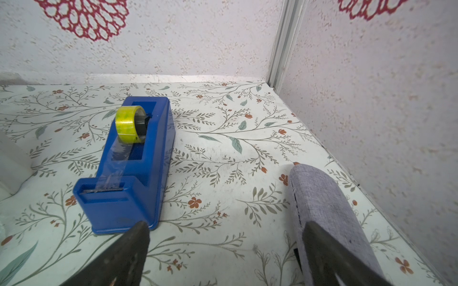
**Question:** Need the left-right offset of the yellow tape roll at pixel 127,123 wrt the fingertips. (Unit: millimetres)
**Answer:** 108 mm to the left

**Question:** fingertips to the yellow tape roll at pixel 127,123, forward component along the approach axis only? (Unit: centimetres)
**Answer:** 9.7 cm

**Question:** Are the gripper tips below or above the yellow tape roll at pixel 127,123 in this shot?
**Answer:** below

